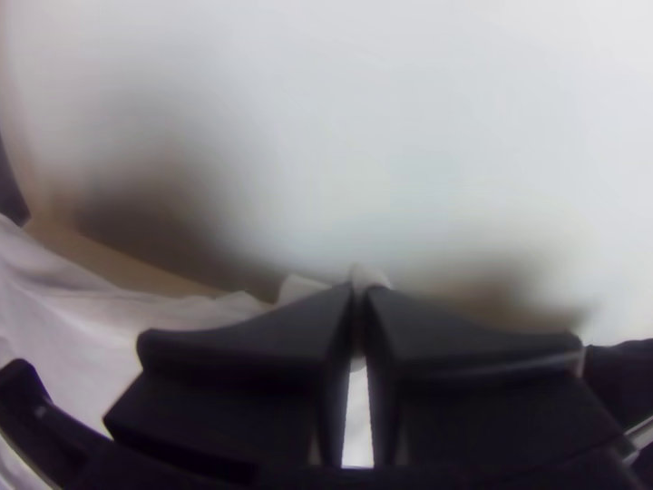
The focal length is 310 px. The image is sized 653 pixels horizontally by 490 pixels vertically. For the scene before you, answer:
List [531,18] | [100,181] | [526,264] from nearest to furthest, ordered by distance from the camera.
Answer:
1. [531,18]
2. [526,264]
3. [100,181]

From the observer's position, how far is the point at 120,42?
0.296 m

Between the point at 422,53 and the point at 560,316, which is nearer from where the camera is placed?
the point at 422,53

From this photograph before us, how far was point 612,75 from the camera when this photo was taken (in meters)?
0.168

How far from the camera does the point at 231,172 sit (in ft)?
1.270

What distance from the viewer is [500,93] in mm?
230

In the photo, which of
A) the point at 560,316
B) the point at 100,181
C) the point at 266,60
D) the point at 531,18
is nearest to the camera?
the point at 531,18

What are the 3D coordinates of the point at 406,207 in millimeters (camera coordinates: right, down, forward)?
(91, -42, 346)

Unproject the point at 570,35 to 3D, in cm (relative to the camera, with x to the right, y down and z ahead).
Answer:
(21.6, -18.3, 16.5)

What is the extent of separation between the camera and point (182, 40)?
27.9cm

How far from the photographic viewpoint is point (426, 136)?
284 millimetres

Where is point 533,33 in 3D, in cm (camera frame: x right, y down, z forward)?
(17.9, -18.3, 18.0)

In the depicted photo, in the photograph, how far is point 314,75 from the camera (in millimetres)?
275

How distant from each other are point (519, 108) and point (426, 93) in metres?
0.093

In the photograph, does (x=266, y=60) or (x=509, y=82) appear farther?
(x=266, y=60)

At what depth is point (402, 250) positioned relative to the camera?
39.1 centimetres

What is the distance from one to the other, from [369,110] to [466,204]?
0.492ft

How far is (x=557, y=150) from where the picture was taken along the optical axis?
0.799 ft

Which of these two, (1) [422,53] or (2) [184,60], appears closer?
(1) [422,53]

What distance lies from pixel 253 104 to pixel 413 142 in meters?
0.179

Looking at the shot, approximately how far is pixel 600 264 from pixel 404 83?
36.8 cm

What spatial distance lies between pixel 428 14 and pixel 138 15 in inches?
14.08

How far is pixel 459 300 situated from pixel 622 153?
0.993ft
